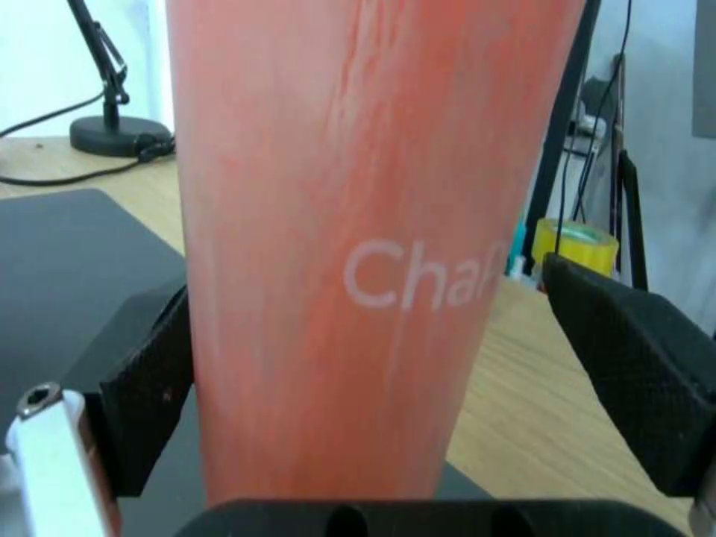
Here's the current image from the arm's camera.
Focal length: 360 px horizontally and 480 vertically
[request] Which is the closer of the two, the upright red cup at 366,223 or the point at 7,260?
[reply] I'd say the upright red cup at 366,223.
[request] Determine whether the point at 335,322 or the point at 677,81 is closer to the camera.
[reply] The point at 335,322, I think.
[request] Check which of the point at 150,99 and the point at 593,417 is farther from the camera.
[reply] The point at 150,99 sits farther back.
